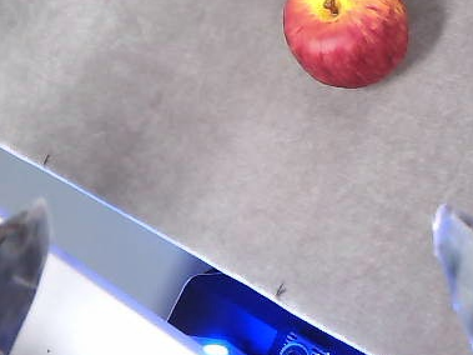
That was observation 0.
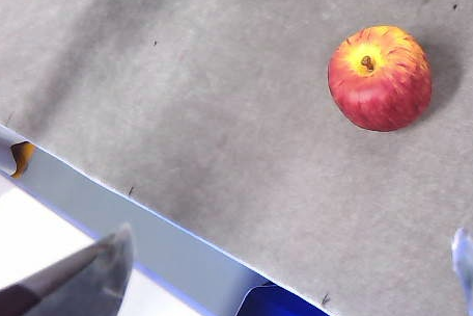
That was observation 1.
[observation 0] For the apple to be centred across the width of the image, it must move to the left.
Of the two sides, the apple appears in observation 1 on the right.
